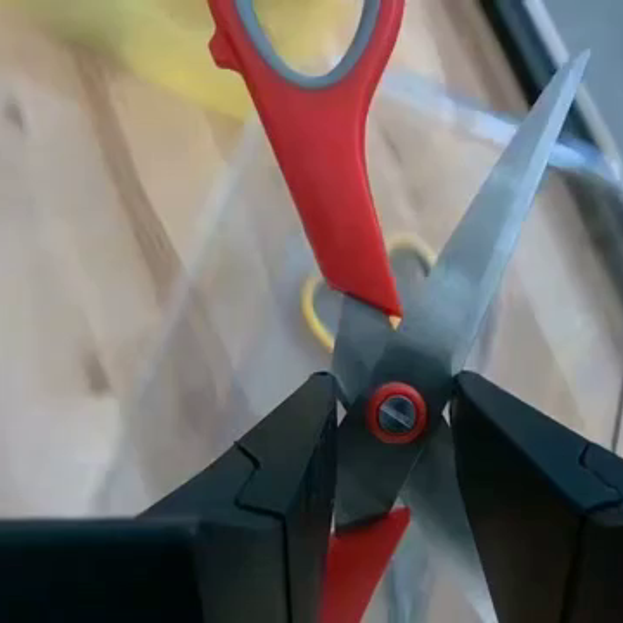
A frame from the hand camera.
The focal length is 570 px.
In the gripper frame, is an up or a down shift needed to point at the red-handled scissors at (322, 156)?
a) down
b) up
b

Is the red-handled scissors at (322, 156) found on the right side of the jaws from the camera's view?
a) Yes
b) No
b

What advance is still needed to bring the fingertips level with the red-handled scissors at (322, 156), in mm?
14 millimetres.

